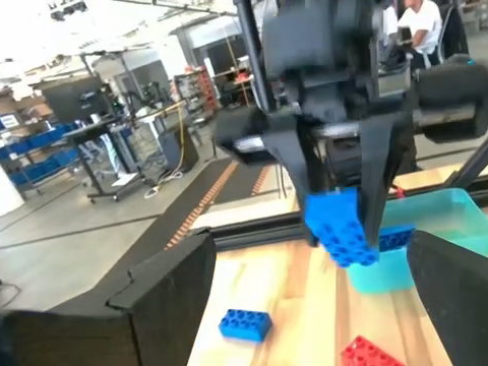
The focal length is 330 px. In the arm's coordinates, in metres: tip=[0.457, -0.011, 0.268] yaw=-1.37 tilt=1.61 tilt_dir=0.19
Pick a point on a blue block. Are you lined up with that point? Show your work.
Blue block: at (243, 324)
Spot straight below the gripper: below the picture
Error right in the picture ≈ -0.125 m
Error up in the picture ≈ 0.250 m
Picture right, in the arm's axes = (cos(yaw), sin(yaw)) = (cos(-1.37), sin(-1.37)) = (0.199, -0.980)
Picture up, in the arm's axes = (-sin(yaw), cos(yaw)) = (0.980, 0.199)
Move = error right · picture right + error up · picture up = -0.125 · (0.199, -0.980) + 0.250 · (0.980, 0.199) = (0.220, 0.172) m
Target = tip + move = (0.457, -0.011) + (0.220, 0.172) = (0.677, 0.161) m
Distance to move = √(0.220² + 0.172²) = 0.279 m
Lined up (within 0.02 m)? 0.279 ≥ 0.02, so no
